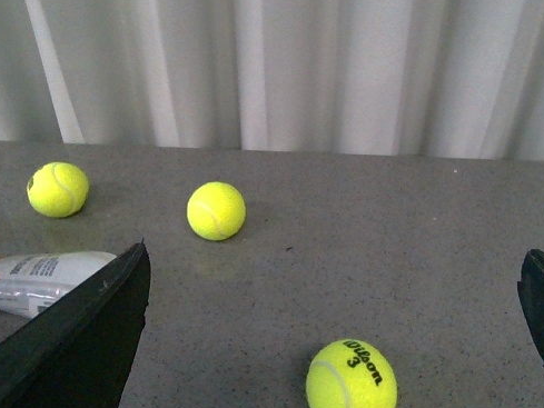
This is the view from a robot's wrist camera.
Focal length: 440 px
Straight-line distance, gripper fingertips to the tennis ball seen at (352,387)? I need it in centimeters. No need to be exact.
25 centimeters
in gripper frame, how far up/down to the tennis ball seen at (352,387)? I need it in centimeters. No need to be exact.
down 22 centimeters
